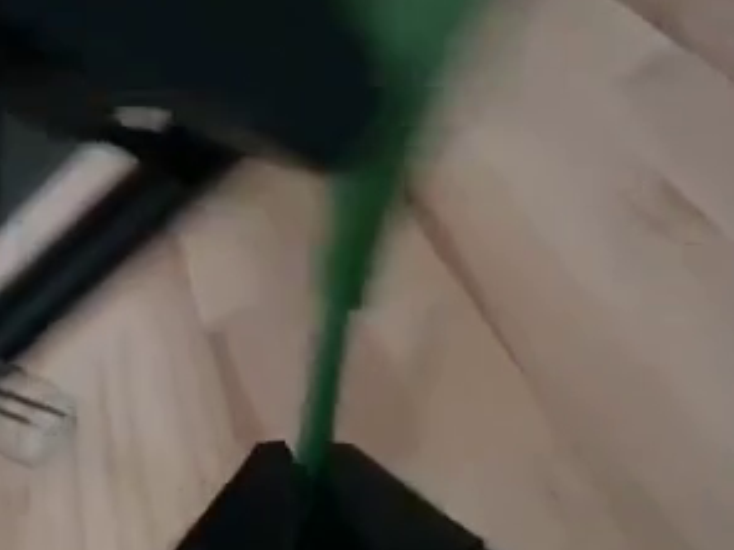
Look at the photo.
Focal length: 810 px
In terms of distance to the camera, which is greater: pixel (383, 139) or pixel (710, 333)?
I think pixel (710, 333).
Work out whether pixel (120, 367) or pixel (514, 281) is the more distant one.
Pixel (120, 367) is the more distant one.
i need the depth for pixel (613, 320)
13.0 inches.
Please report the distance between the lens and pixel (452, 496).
Depth: 12.8 inches.
